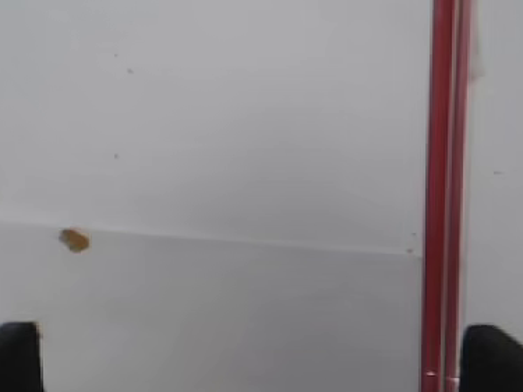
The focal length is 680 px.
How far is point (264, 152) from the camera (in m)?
0.205
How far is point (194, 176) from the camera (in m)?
0.207
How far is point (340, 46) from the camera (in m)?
0.202
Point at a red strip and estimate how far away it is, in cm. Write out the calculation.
Pixel: (451, 28)
Edges: (425, 235), (460, 237)
Span in pixels = √((460 - 425)² + (237 - 235)²) = 35 px
Physical span ≈ 1.0 cm
Depth = focal length · physical span / span in pixels = 680 · 1.0 / 35 = 19.4 cm
